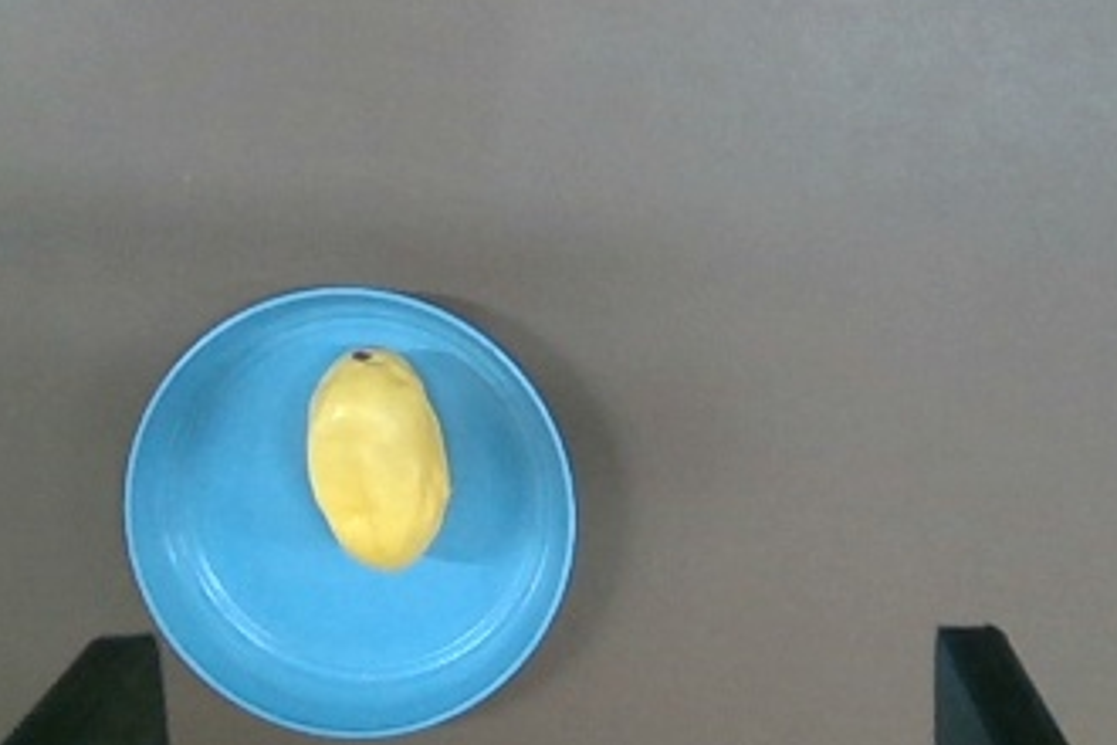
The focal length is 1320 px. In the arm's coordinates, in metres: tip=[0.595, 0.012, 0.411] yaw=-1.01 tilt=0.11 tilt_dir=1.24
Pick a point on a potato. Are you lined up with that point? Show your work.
Potato: pixel (377, 455)
Spot straight below the gripper: (671, 287)
Offset right in the image: about -0.115 m
Offset up in the image: about -0.059 m
Image right, in the arm's axes = (cos(yaw), sin(yaw)) = (cos(-1.01), sin(-1.01)) = (0.532, -0.847)
Image up, in the arm's axes = (-sin(yaw), cos(yaw)) = (0.847, 0.532)
Move = offset right * image right + offset up * image up = -0.115 * (0.532, -0.847) + (-0.059) * (0.847, 0.532) = (-0.111, 0.066) m
New position = tip + move = (0.595, 0.012) + (-0.111, 0.066) = (0.484, 0.078) m
Length of the move = sqrt((-0.111)^2 + 0.066^2) = 0.129 m
Lined up (within 0.02 m)? 0.129 >= 0.02, so no
